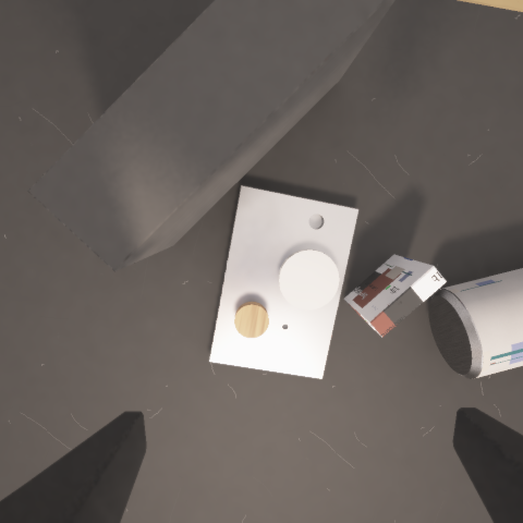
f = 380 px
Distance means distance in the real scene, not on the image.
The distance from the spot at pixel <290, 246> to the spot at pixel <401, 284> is 8 centimetres.
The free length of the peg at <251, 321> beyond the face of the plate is 1 centimetre.
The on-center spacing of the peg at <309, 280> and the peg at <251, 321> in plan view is 5 centimetres.
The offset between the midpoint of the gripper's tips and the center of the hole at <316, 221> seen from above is 7 centimetres.
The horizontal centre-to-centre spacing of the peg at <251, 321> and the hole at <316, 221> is 9 centimetres.
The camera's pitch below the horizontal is 82 degrees.
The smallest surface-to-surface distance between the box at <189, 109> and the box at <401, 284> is 12 centimetres.
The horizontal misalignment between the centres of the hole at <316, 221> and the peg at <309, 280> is 4 centimetres.
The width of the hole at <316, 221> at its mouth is 1 centimetre.
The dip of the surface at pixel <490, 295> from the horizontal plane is 57 degrees.
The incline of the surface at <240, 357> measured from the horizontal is 0 degrees.
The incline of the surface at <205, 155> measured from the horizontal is 0 degrees.
